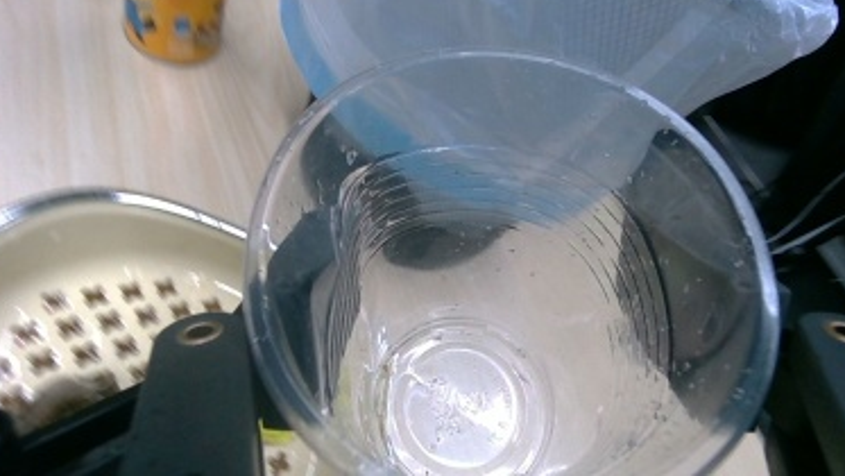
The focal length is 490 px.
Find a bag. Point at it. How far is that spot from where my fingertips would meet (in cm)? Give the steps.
Where the fingertips would meet: at (484, 232), depth ≈ 11.2 cm
Bag: at (556, 1), depth ≈ 17.9 cm
Forward = object depth − fingertip depth = 17.9 − 11.2 = 6.7 cm
Right of the fingertips ≈ 3.1 cm
Down from the fingertips ≈ -8.0 cm
Straight-line distance = √(forward² + right² + down²) = √(6.7² + 3.1² + (-8.0)²) = 10.9 cm
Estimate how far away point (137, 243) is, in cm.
18.1
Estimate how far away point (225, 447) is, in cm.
5.1
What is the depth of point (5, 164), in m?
0.278
